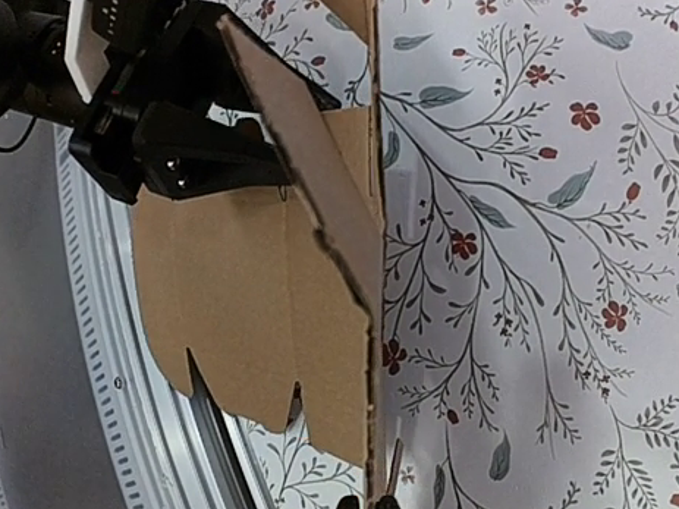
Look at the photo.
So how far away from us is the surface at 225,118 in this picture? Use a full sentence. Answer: The surface at 225,118 appears at a camera distance of 33.5cm.
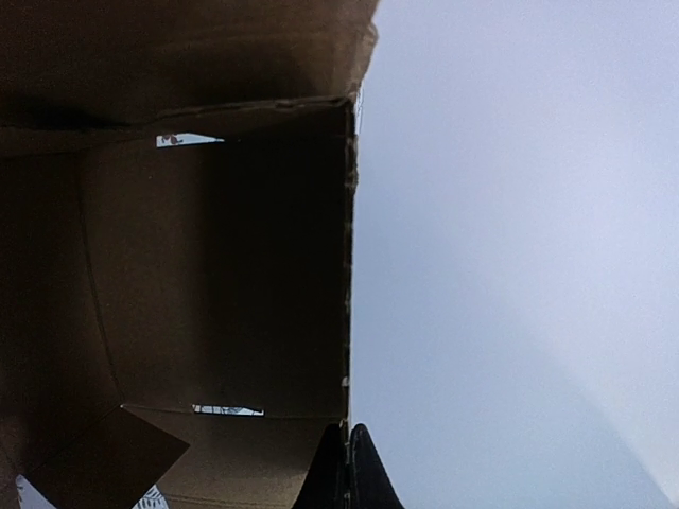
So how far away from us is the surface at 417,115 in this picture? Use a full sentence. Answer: The surface at 417,115 appears at a camera distance of 54.8cm.
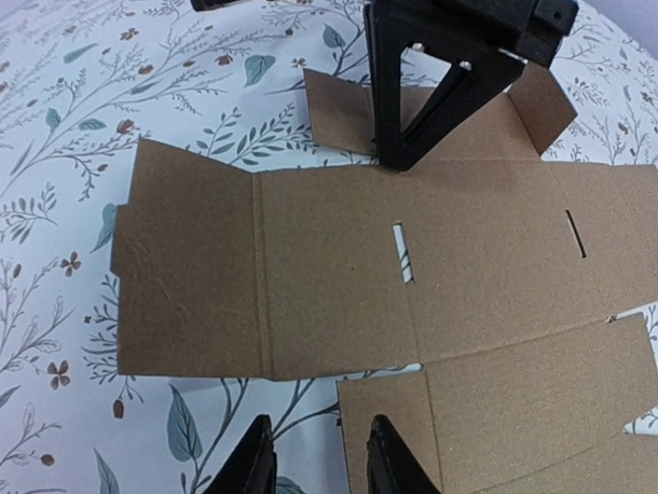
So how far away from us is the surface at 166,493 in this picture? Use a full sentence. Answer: The surface at 166,493 appears at a camera distance of 11.6cm.
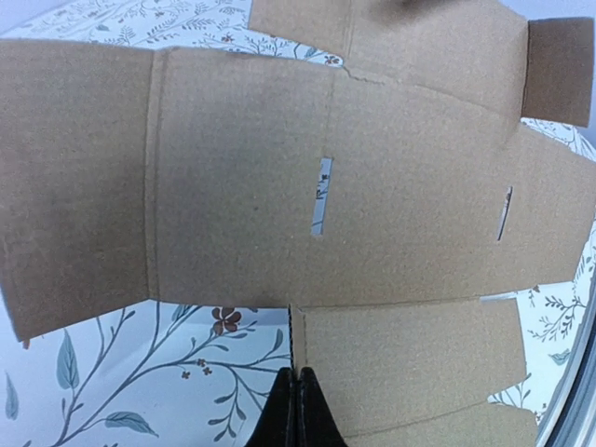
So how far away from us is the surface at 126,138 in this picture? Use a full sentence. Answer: The surface at 126,138 appears at a camera distance of 10.2cm.
